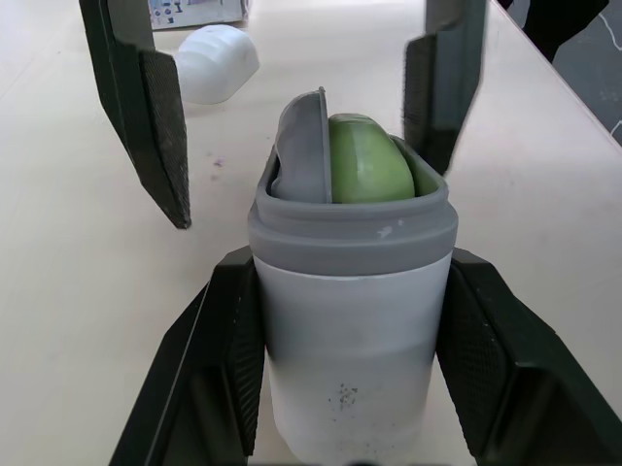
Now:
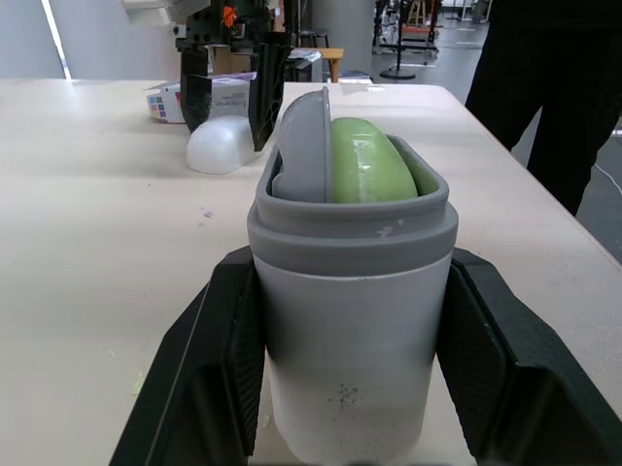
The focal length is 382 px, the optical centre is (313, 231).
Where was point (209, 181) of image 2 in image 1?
[207, 115]
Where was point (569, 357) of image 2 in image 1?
on the gripper
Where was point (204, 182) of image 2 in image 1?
[202, 117]
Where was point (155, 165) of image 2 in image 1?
hidden
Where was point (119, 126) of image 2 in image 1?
[79, 41]
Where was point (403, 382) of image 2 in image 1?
on the gripper
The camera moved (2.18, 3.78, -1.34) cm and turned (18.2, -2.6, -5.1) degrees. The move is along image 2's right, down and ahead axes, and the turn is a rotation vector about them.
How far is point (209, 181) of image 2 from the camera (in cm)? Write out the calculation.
Match in image 1: (207, 115)
Lens distortion: small
With the camera's turn undone = (207, 115) rotated by (-18.2, 2.6, 5.1) degrees = (235, 233)
Parallax in y = 233 - 181 = 52 px
Pixels from centre = 233 - 231 = 2 px
Depth = (focal length * move down - pixels from centre * move ahead) / parallax = (382 * 3.78 - 2 * (-1.34)) / 52 = (1443.96 - (-2.68)) / 52 = 1446.64 / 52 = 27.8 cm
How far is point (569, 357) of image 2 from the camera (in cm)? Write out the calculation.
Match in image 1: it moves with the camera, so can't triangulate
Estimated depth ~ 6.1 cm
